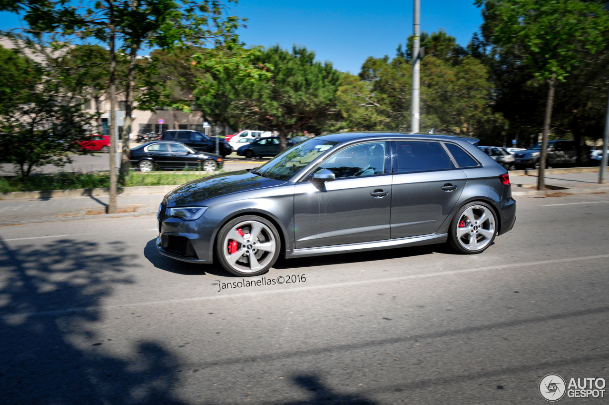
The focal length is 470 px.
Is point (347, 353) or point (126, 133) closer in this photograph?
point (347, 353)

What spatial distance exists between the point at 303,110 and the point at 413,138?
25.0 m

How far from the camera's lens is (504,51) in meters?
25.0

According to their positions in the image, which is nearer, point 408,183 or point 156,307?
point 156,307

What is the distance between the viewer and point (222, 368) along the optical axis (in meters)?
3.37

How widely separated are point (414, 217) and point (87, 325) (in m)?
3.92

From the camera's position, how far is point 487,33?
29969 mm

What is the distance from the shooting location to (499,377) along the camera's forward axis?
3.26 metres

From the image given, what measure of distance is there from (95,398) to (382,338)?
217 cm

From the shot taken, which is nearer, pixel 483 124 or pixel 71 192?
pixel 71 192

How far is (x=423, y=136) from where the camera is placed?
21.0 feet

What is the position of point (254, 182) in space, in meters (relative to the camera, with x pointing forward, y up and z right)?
(5.73, 0.24, -0.61)

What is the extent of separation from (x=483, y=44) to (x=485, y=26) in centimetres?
140

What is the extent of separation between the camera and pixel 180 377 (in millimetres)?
3236

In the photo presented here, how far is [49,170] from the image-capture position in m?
16.0

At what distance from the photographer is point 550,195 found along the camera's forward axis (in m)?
13.8

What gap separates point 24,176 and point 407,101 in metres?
16.8

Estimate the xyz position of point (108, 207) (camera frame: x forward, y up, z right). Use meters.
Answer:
(10.56, -0.12, -4.42)

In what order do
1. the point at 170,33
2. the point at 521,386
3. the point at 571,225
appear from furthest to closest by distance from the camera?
the point at 170,33 → the point at 571,225 → the point at 521,386

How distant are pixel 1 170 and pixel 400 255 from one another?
42.8 feet

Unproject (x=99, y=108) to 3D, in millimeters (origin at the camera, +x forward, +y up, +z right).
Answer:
(14547, 2902, -6372)

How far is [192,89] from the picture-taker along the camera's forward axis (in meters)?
14.5

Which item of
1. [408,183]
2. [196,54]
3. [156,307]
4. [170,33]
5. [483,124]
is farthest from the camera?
[483,124]
